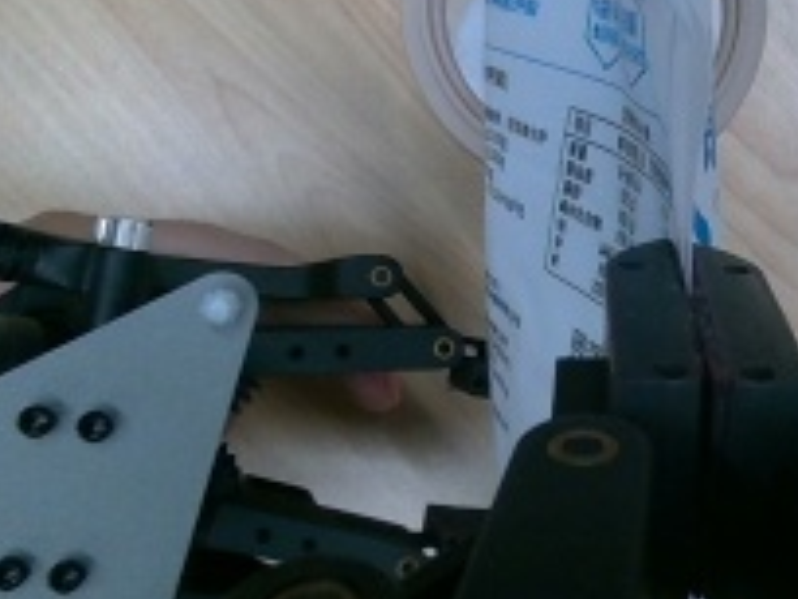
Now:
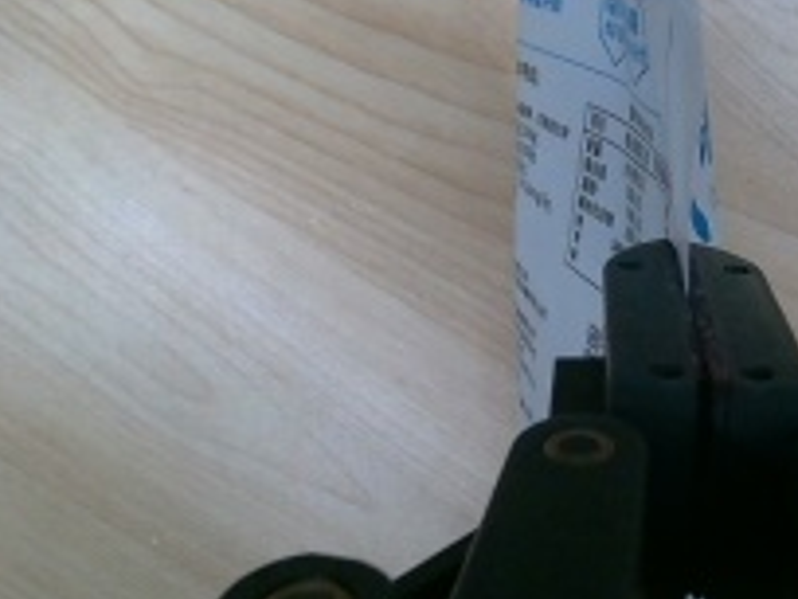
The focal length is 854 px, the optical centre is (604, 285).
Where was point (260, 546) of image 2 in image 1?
out of view
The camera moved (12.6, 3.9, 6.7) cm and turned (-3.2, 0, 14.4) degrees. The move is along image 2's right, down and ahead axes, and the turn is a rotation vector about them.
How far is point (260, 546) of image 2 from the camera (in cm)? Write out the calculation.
Match in image 1: out of view, so can't triangulate
Estimated depth ≈ 22.0 cm
